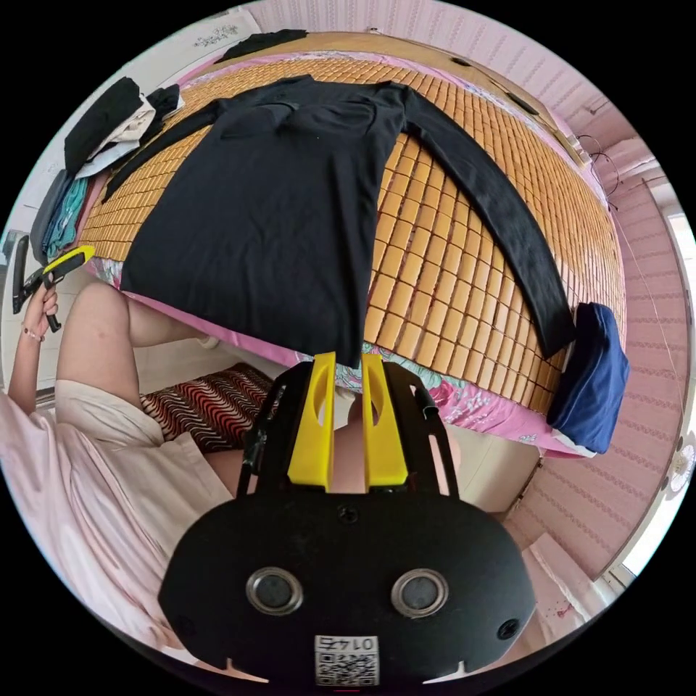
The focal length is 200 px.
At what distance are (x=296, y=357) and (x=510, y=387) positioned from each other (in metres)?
0.28

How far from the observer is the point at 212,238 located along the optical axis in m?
0.20

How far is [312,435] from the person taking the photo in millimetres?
72

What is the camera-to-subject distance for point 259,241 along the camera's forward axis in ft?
0.66

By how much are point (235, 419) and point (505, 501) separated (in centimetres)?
145.2

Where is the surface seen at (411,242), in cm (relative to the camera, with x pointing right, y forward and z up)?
(7.2, 21.0, 13.2)

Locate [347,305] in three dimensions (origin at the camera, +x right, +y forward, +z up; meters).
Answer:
(-0.002, 0.211, 0.053)

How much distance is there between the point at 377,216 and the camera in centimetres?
20.4

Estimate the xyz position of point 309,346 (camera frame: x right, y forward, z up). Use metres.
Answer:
(-0.044, 0.220, 0.010)

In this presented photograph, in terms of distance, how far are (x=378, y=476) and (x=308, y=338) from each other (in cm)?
17.7

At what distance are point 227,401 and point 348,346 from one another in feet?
1.19

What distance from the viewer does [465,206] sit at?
20.4cm

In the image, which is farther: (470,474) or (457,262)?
(470,474)

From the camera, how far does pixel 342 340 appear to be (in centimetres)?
21.6

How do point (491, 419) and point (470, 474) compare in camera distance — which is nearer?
point (491, 419)

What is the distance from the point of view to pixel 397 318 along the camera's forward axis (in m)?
0.21

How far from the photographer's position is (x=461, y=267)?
0.694ft

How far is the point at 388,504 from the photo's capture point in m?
0.05

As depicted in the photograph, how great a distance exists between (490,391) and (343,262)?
23.9 cm

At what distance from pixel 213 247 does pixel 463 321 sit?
320 millimetres
